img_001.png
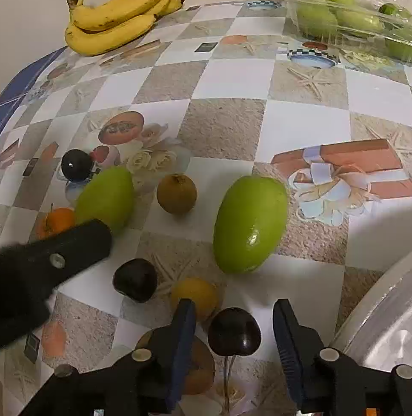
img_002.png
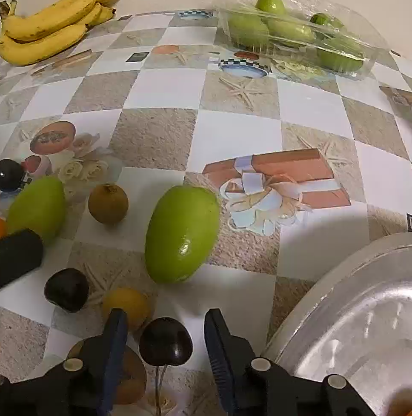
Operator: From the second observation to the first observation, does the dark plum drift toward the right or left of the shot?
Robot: right
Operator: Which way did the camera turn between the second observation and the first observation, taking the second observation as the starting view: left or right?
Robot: left
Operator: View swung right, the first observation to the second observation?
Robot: yes
